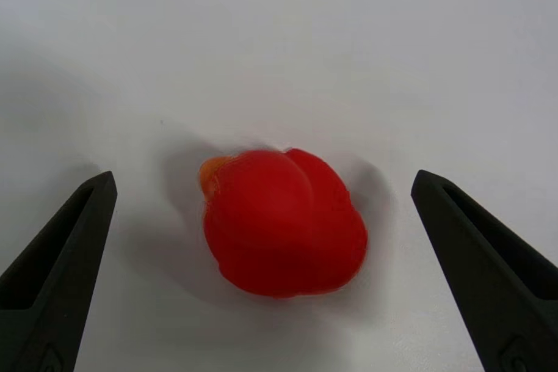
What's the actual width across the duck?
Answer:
Approx. 0.046 m
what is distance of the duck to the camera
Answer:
Approx. 0.102 m
